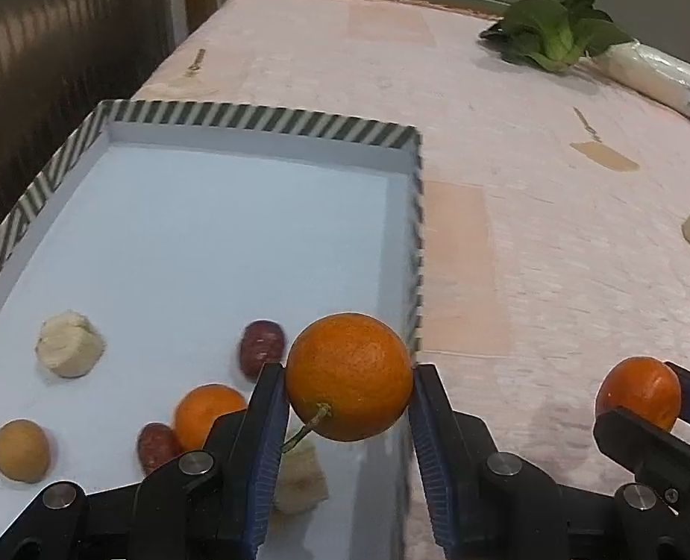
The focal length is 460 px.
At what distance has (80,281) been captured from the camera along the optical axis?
0.225 m

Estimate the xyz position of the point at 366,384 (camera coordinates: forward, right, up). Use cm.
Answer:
(10.5, 0.5, -2.4)

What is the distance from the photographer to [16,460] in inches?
5.56

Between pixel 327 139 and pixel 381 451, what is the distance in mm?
195

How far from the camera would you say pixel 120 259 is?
0.777 feet

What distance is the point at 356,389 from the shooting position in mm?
104

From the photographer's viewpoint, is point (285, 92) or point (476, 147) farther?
point (285, 92)

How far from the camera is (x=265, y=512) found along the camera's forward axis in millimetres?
80

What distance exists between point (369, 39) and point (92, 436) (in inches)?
18.25

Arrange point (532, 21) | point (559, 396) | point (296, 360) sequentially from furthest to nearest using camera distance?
1. point (532, 21)
2. point (559, 396)
3. point (296, 360)

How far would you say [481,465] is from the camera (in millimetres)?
79

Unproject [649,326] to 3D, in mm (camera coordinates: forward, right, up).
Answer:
(241, 190, -30)

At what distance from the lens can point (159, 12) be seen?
604 mm

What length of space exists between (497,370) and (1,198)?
0.462 metres

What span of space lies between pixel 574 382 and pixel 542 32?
0.408 meters

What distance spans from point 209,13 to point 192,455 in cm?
83.5

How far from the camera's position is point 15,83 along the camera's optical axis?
1.117 feet

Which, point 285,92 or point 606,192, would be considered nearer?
point 606,192

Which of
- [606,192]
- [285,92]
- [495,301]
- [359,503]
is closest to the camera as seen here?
[359,503]

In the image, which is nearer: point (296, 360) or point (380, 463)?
point (296, 360)

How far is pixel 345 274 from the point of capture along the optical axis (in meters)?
0.245

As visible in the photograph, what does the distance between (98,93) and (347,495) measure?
0.570 metres

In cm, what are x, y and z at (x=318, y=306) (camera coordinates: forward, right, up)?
(23.1, -1.3, -1.3)
